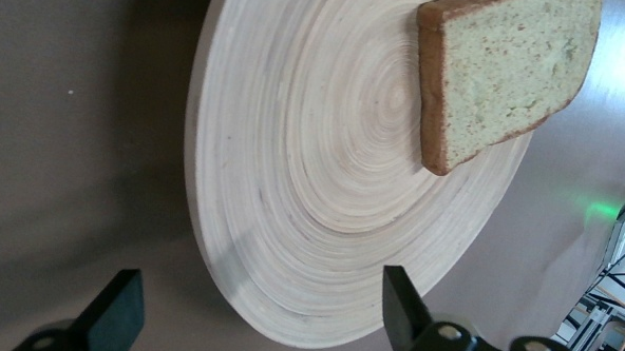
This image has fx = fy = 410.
Your fingertips get to the large round light-tan wooden plate seen at (311, 191) if you move the hand 22 mm right, 20 mm up and 58 mm forward.
Lining the jaws up with the bread seen at (506, 49) requires a translation of 145 mm right and 99 mm up.
Moving straight along its axis, the tool tip reaches the level of the bread seen at (506, 49) after 100 mm.
